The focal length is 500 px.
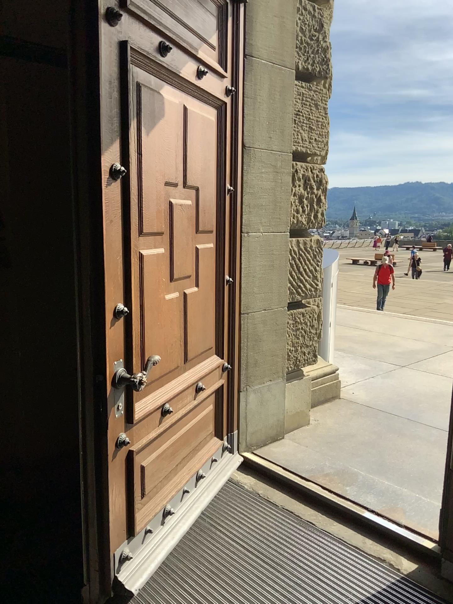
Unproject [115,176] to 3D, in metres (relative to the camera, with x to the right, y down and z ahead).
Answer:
(-0.41, -0.44, 1.86)

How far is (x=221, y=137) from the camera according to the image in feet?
9.04

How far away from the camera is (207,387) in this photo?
2.86 metres

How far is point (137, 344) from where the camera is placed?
6.74 feet

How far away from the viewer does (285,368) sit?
3.56 meters

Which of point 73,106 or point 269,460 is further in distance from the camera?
point 269,460

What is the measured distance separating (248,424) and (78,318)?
183 cm

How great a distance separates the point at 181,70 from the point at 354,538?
7.79 ft

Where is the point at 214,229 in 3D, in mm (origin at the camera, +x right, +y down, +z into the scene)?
(-60, -368, 2779)

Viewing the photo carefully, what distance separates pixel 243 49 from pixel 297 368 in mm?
2153

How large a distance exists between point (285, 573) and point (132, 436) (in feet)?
3.14

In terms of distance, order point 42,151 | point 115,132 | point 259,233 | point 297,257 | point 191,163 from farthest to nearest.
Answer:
point 297,257 > point 259,233 > point 42,151 > point 191,163 > point 115,132

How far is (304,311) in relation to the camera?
365cm

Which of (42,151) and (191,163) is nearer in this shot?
(191,163)

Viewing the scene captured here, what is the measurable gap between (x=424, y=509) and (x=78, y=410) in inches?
71.4

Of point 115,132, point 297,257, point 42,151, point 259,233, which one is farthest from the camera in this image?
point 297,257

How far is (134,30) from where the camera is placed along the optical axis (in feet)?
6.21

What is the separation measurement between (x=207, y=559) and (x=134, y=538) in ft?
1.37

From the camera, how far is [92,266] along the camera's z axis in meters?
1.80

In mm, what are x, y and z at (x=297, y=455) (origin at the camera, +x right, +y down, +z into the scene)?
(470, 1049, 3293)

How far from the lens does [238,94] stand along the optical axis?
2875mm

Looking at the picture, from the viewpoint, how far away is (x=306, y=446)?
3436mm

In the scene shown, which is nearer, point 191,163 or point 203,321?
point 191,163
